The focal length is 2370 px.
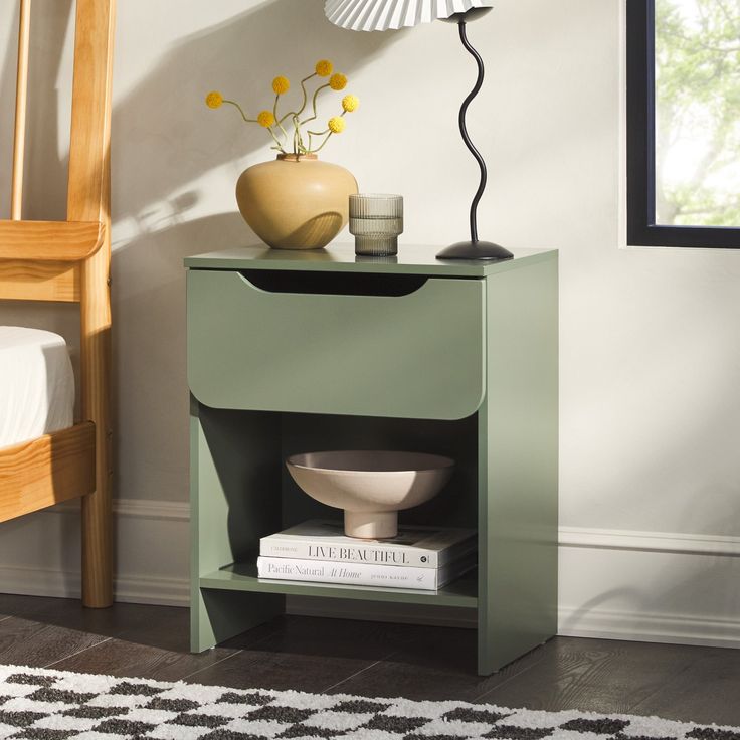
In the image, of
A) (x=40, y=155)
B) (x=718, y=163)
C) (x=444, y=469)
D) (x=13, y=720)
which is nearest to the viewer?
(x=13, y=720)

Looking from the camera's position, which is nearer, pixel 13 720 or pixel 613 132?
pixel 13 720

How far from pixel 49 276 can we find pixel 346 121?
0.69 m

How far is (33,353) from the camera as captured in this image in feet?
14.7

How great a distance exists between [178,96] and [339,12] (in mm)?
713

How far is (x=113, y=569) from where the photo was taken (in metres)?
5.02

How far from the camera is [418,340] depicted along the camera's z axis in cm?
383

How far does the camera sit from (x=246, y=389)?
401 cm

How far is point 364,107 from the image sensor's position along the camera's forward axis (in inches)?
182

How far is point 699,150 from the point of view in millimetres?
6780

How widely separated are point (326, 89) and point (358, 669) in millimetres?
1229

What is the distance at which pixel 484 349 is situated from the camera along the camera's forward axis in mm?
3774

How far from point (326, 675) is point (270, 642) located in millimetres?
401

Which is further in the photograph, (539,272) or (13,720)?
(539,272)

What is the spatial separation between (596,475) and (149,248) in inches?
43.1

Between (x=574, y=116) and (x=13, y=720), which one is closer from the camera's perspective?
(x=13, y=720)

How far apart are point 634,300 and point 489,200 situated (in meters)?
0.35

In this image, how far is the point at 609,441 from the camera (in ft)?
14.6

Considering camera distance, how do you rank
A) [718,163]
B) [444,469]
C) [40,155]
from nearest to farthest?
[444,469]
[40,155]
[718,163]

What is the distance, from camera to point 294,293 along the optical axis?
406cm

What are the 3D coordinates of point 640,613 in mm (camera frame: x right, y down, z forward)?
(507, 456, 4440)

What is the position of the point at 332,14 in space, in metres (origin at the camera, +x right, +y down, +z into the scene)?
(-0.07, -0.64, 4.26)

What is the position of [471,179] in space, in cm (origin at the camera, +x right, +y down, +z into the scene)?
(19, -36, 454)
